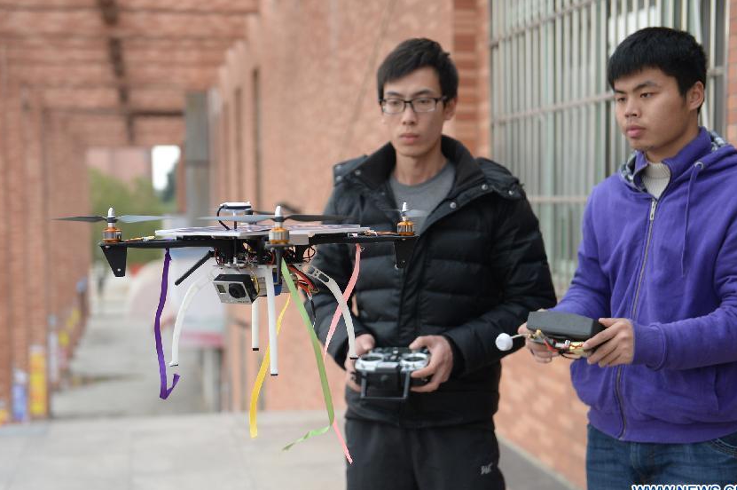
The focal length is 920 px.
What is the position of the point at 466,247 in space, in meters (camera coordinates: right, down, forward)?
(0.27, 0.01, 2.57)

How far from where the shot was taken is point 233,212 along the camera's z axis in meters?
1.77

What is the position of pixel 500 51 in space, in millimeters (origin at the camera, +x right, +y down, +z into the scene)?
(849, -1239, 5889)

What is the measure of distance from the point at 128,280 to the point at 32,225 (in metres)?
38.0

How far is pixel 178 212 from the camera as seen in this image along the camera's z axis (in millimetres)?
39981

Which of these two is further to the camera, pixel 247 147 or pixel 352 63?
pixel 247 147

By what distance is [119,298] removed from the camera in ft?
180

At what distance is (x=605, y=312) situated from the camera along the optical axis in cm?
225

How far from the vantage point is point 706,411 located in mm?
1931

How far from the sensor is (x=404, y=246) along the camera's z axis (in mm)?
1890

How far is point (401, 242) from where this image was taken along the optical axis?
188 cm

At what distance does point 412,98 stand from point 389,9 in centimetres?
527

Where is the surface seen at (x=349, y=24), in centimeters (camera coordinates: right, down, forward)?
(-18, -218, 908)

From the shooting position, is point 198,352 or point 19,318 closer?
point 19,318

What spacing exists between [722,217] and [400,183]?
103 centimetres

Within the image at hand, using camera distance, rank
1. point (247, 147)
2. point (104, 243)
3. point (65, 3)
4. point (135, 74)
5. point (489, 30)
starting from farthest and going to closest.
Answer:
point (135, 74) → point (247, 147) → point (65, 3) → point (489, 30) → point (104, 243)

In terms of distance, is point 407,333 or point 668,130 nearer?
point 668,130

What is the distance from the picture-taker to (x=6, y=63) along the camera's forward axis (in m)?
19.7

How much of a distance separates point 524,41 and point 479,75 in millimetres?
640

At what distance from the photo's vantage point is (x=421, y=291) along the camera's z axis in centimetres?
261

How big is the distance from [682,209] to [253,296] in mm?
944

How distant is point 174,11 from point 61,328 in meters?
17.8

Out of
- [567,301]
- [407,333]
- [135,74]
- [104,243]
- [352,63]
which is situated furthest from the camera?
[135,74]
